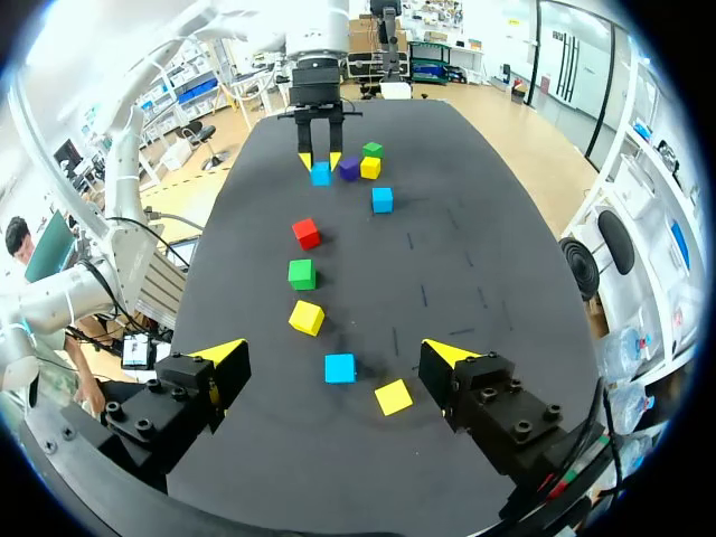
Estimate the camera's range to point (180, 329). 0.304 meters.
What's the length of the vector from point (180, 329) to point (414, 203)? 0.444 meters.
How far off is point (374, 304) from whoever took this picture? 0.297 meters.
